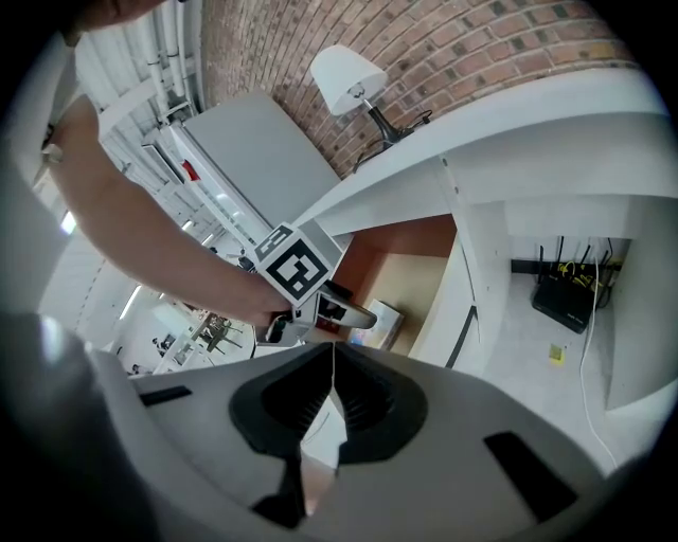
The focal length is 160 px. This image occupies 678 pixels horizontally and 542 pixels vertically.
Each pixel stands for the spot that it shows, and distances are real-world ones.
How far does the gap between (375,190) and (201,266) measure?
0.237 meters

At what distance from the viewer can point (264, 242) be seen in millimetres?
195

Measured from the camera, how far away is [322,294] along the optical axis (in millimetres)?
196

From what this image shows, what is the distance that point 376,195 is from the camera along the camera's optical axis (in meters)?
0.215

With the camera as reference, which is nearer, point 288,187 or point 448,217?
point 448,217

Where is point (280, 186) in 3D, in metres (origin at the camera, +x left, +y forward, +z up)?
(0.276, 0.720, 0.391)

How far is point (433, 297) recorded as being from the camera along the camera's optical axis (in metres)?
0.278

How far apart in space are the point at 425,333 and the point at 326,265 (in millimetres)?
146

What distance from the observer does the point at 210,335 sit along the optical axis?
7.680 ft

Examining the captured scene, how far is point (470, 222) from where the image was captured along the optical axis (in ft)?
0.511

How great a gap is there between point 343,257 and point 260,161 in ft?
2.178

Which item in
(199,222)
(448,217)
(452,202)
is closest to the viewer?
(452,202)

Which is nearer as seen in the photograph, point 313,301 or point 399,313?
point 313,301

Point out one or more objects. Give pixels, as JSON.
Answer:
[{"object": "brick wall", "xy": [478, 41]}, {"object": "white lamp", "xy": [351, 73]}]

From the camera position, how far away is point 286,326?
204 mm

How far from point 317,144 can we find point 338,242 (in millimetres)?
819

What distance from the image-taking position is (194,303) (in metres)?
0.155

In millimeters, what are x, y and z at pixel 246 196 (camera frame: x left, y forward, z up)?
(410, 643, 319)
